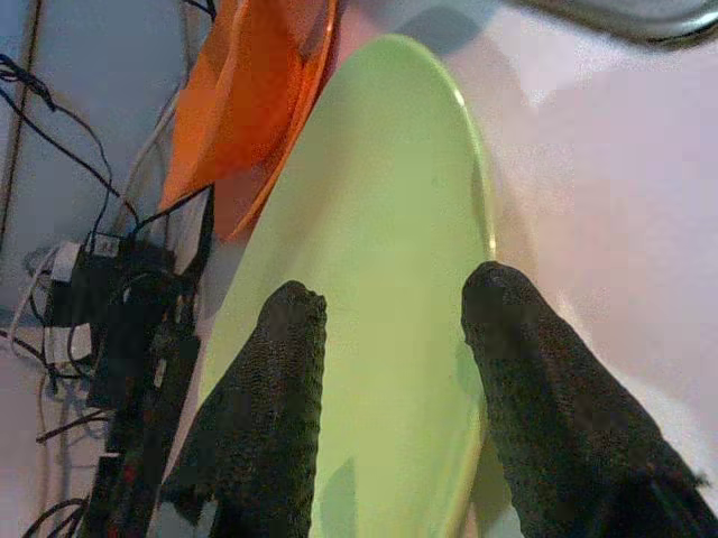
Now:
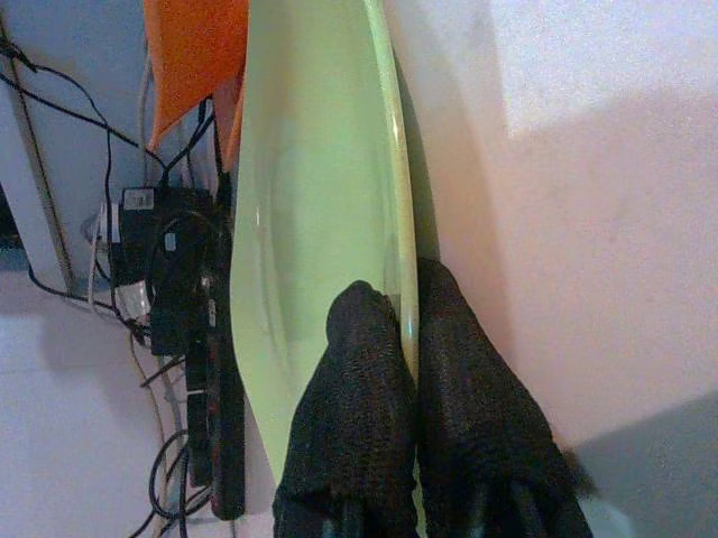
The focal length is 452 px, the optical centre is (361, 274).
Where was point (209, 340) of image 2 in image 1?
[147, 399]
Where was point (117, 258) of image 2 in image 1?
[58, 298]
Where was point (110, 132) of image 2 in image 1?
[97, 179]
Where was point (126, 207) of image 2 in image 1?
[87, 250]
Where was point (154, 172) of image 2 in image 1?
[122, 222]
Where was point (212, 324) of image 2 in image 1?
[157, 385]
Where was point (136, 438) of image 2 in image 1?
[8, 504]
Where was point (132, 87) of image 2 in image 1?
[134, 145]
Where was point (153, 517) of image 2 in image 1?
out of view
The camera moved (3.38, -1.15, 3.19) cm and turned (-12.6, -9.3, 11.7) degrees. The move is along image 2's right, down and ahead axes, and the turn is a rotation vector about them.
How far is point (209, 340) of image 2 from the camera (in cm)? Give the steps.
Match in image 1: (147, 399)
Lens distortion: small
Without the rotation = (147, 399) rotated by (12.6, 9.3, -11.7) degrees = (254, 323)
Disparity in x = 254 - 209 = 45 px
Pixels from centre = 254 - 361 = -107 px
Depth = (focal length * move right - pixels from centre * move ahead) / disparity = (452 * 3.38 - (-107) * 3.19) / 45 = (1527.76 - (-341.33)) / 45 = 1869.09 / 45 = 41.5 cm
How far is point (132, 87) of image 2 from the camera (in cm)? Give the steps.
Match in image 1: (134, 145)
Lens distortion: small
Without the rotation = (134, 145) rotated by (12.6, 9.3, -11.7) degrees = (175, 87)
Disparity in x = 175 - 132 = 43 px
Pixels from centre = 175 - 361 = -186 px
Depth = (focal length * move right - pixels from centre * move ahead) / disparity = (452 * 3.38 - (-186) * 3.19) / 43 = (1527.76 - (-593.34)) / 43 = 2121.1 / 43 = 49.3 cm
